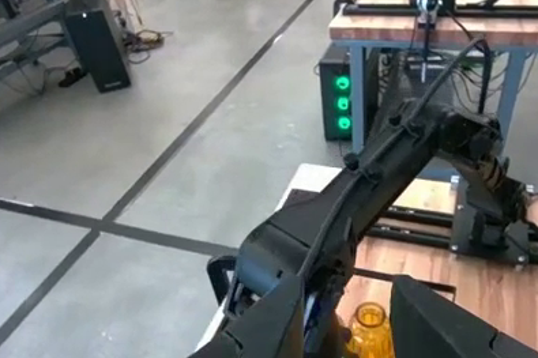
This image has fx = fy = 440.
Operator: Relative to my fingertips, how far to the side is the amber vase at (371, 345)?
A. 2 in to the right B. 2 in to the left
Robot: A
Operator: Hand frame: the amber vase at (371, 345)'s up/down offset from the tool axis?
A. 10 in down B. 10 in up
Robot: A
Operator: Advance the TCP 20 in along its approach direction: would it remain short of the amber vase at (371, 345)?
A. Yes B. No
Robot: B
